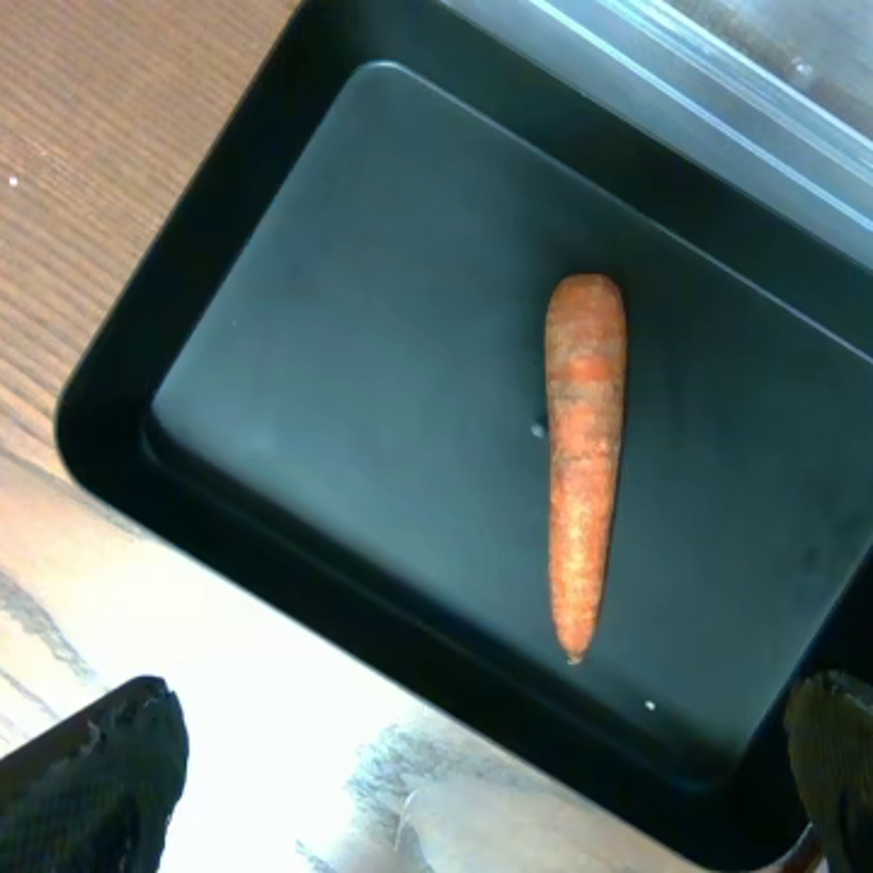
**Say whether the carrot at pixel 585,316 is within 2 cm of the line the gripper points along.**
Nope.

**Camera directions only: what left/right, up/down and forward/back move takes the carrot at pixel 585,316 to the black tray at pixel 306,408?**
Left 9.6 cm / down 2.9 cm / forward 2.5 cm.

